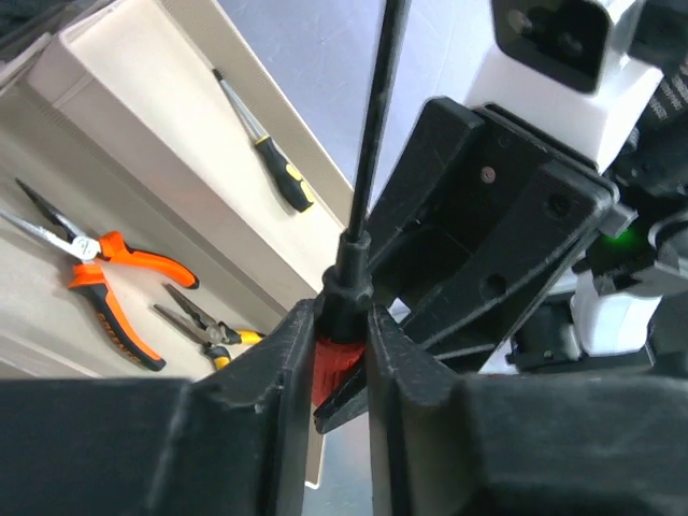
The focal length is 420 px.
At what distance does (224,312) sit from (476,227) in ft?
0.982

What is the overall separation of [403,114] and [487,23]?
0.547ft

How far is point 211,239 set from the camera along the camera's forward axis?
325mm

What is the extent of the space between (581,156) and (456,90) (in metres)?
0.536

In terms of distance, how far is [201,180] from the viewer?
0.282 meters

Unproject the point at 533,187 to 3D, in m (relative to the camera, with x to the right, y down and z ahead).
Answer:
(0.060, -0.023, 0.133)

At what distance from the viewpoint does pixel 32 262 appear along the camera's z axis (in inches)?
10.81

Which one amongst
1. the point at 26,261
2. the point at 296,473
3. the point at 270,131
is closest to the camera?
the point at 296,473

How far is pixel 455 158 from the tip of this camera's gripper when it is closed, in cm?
6.8

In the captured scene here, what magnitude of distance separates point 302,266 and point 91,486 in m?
0.401

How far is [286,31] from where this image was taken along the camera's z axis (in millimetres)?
592

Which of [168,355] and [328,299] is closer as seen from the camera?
[328,299]

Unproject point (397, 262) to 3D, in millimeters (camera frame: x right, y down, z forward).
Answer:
(22, 1, 175)

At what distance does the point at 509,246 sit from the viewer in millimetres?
138

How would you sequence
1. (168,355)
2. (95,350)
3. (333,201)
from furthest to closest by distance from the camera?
(333,201) > (168,355) > (95,350)

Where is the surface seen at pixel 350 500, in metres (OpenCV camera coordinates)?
(0.011, 0.402, 0.700)

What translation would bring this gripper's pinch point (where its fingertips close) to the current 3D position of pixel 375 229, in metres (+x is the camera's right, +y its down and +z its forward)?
(0.014, -0.029, 0.014)

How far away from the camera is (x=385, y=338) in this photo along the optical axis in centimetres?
10.6

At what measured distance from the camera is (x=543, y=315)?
1.427 feet

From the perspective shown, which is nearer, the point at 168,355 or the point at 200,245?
the point at 168,355

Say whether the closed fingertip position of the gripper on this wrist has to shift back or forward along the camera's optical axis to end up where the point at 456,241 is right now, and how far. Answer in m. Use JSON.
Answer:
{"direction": "forward", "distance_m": 0.027}

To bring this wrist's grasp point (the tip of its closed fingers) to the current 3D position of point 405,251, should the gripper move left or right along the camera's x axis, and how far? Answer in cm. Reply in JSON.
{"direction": "right", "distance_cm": 2.7}

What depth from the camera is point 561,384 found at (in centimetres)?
3.6

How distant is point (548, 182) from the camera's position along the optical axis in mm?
129

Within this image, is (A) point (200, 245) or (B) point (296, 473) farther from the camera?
(A) point (200, 245)

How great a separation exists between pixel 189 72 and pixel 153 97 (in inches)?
2.33

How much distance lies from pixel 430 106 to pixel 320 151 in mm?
309
